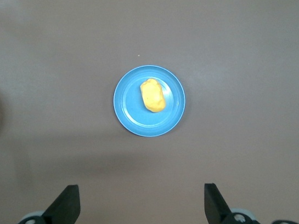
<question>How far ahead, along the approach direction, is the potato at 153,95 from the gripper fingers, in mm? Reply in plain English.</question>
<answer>Depth-wise, along the approach, the potato at 153,95 lies in front of the fingers by 410 mm.</answer>
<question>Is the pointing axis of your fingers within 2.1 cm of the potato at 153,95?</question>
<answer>nope</answer>
